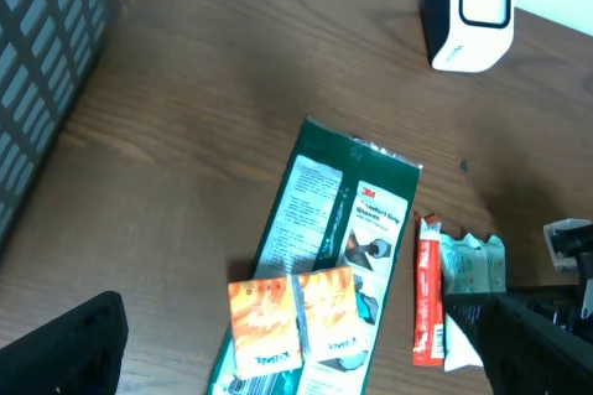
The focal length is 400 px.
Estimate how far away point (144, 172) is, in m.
0.379
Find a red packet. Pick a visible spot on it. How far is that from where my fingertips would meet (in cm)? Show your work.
Where the fingertips would meet: at (295, 315), depth ≈ 9.5 cm
Red packet: at (428, 312), depth ≈ 40.0 cm
Forward = object depth − fingertip depth = 40.0 − 9.5 = 30.5 cm
Right of the fingertips ≈ 13.0 cm
Down from the fingertips ≈ 10.5 cm
Total distance = √(forward² + right² + down²) = √(30.5² + 13.0² + 10.5²) = 34.8 cm
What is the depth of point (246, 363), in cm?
32.2
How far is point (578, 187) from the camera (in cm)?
51.3
